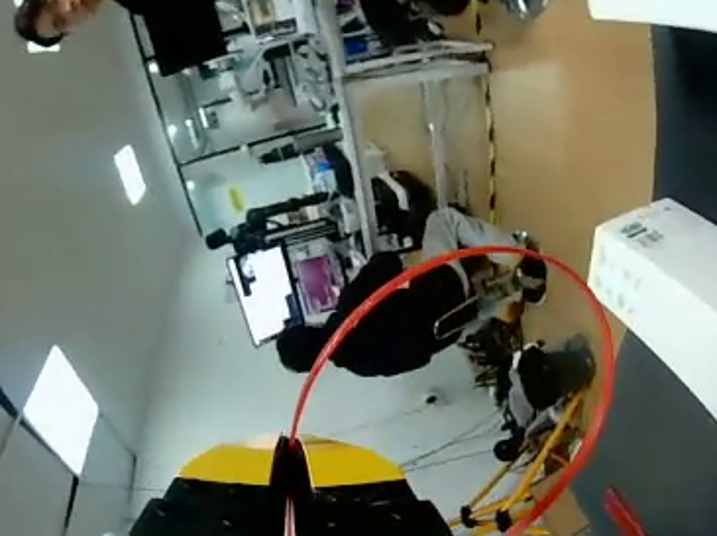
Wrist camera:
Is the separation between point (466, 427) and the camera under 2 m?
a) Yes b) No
b
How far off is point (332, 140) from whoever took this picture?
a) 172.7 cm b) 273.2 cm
a
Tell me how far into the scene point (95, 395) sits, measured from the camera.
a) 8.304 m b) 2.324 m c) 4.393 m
b
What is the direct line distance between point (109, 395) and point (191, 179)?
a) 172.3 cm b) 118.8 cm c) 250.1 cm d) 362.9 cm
d
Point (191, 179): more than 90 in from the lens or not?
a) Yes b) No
a
